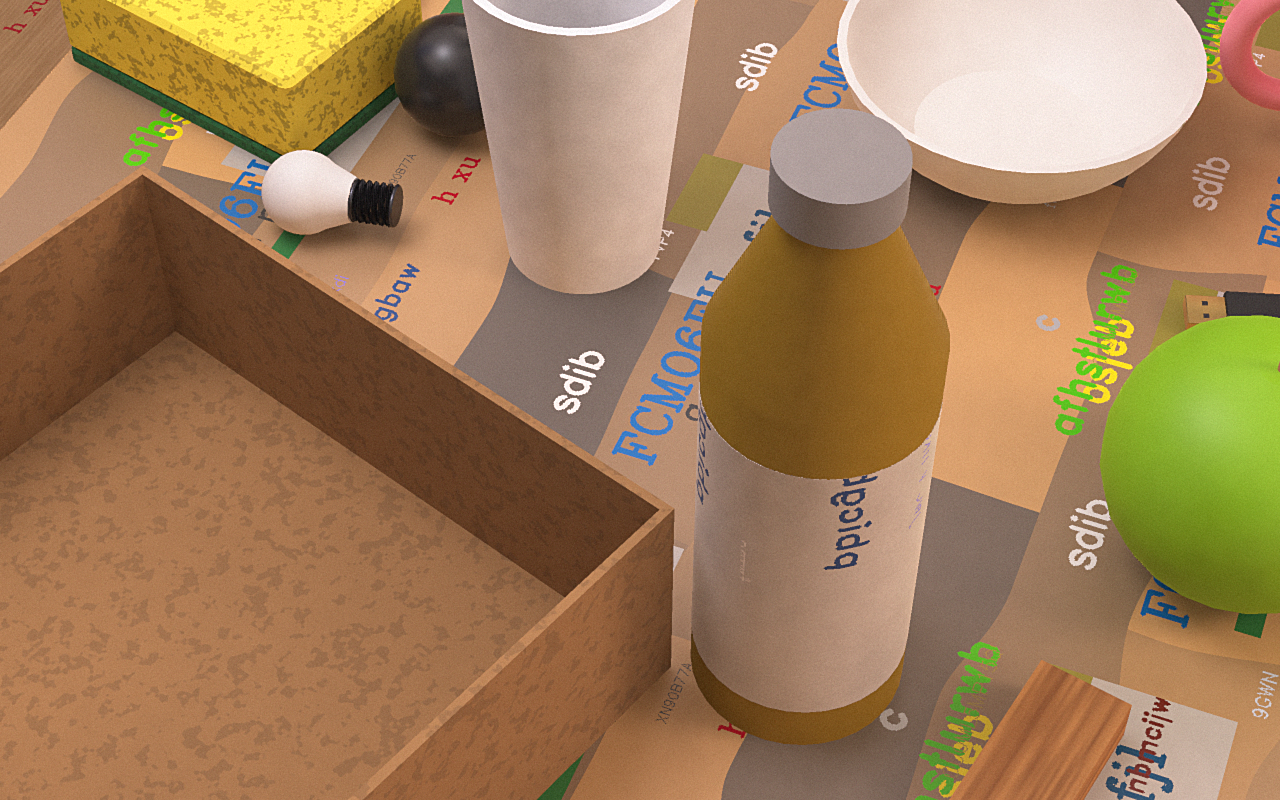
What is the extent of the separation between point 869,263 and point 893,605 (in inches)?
4.40

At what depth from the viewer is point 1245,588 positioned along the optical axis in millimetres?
598

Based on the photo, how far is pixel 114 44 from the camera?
2.508 feet

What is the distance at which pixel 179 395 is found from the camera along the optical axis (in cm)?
68.3

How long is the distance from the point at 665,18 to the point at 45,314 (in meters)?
0.191

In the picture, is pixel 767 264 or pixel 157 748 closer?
pixel 767 264

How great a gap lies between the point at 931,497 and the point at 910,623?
0.149ft

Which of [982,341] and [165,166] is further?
[165,166]

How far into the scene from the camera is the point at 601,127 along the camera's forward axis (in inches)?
25.85

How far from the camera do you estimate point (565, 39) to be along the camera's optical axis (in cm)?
62.8

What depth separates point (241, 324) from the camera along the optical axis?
667 mm

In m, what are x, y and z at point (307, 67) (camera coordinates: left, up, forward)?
(0.104, 0.104, 0.726)

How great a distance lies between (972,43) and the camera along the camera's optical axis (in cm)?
78.0

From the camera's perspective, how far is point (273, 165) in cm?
72.0

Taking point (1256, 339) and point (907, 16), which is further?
point (907, 16)

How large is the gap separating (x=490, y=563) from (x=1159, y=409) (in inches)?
7.27

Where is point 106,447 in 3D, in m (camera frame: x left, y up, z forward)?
(0.153, -0.014, 0.669)
